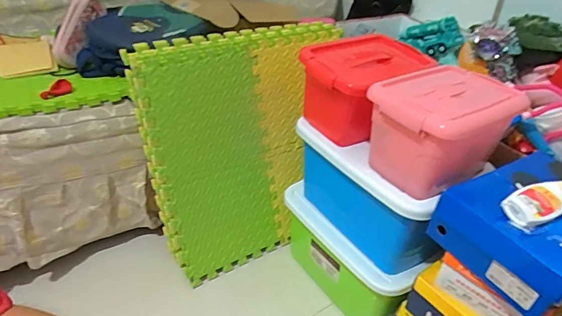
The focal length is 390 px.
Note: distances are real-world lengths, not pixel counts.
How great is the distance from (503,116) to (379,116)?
8.17 inches

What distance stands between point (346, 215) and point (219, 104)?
1.470ft

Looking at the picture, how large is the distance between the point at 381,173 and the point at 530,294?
0.322 m

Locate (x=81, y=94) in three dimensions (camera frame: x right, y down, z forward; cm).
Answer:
(-51.1, -16.4, 100.1)

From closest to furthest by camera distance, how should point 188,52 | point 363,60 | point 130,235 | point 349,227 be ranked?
point 363,60
point 188,52
point 349,227
point 130,235

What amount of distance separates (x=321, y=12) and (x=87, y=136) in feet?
3.010

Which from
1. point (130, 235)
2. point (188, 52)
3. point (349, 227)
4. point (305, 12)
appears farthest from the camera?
point (305, 12)

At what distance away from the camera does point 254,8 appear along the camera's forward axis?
1.181 meters

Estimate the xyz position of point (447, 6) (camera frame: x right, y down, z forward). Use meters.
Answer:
(0.515, -0.468, 1.207)

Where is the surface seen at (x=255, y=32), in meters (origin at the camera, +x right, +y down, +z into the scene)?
(-0.068, -0.330, 1.031)

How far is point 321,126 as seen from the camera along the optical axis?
0.896 m

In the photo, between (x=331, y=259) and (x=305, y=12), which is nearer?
(x=331, y=259)

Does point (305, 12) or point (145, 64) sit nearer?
point (145, 64)

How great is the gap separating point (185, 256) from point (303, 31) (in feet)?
2.257

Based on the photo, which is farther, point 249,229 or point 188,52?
point 249,229

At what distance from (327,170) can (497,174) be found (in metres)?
0.423

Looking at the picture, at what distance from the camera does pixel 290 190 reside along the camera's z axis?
3.422ft

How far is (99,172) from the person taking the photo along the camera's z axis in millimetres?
1009

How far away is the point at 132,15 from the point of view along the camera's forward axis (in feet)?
3.955

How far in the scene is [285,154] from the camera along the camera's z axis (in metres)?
1.112

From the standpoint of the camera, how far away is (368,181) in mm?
826

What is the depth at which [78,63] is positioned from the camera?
1152 mm

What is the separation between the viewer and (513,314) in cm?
62.4
